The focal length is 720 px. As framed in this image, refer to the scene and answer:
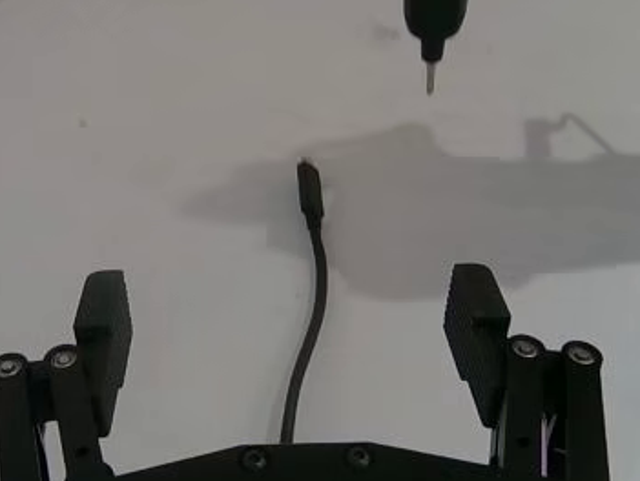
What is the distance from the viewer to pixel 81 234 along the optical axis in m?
0.355

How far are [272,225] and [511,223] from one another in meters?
0.108

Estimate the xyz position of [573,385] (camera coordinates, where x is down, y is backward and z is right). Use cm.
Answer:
(2.8, -14.3, 4.9)

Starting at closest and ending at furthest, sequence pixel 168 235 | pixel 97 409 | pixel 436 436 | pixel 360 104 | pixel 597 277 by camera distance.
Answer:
pixel 97 409
pixel 436 436
pixel 597 277
pixel 168 235
pixel 360 104

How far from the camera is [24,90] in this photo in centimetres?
45.0

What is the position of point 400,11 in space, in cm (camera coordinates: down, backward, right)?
(-14.1, -44.9, 4.9)

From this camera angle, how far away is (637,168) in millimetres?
339

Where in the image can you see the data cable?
(316,319)

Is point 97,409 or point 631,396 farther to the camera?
point 631,396

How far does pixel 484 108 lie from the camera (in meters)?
0.379

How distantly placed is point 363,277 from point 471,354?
0.158 m

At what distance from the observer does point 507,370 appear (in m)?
0.146

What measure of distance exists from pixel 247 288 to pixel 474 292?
170mm

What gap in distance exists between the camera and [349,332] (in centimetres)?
29.8

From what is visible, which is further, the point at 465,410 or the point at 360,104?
the point at 360,104

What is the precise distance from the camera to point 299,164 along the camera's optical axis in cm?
35.0

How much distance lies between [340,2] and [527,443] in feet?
1.259

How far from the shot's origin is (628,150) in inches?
13.63
